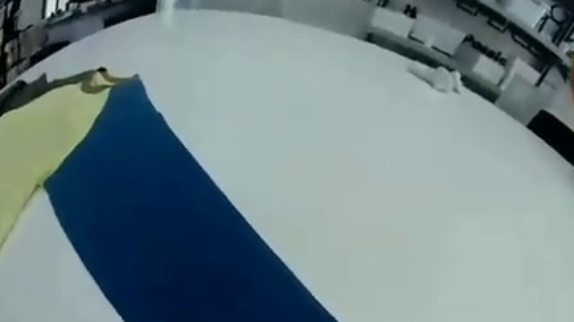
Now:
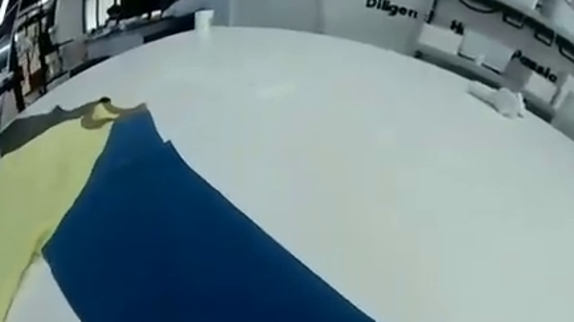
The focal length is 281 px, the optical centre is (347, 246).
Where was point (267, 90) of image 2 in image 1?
[234, 67]
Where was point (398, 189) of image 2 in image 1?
[337, 138]
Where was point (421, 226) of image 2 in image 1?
[353, 161]
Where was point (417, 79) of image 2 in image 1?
[362, 60]
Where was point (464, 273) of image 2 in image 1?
[386, 192]
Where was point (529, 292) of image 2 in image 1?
[441, 210]
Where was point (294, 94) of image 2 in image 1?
[256, 71]
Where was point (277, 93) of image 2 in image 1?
[242, 69]
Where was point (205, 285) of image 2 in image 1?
[203, 190]
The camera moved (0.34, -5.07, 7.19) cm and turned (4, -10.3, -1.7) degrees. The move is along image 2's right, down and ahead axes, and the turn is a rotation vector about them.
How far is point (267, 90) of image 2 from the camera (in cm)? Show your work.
Same point in image 1: (234, 67)
Lens distortion: too large to triangulate
Depth ≈ 31.8 cm
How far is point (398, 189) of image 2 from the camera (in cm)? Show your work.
Same point in image 1: (337, 138)
Lens distortion: too large to triangulate
Depth ≈ 22.6 cm
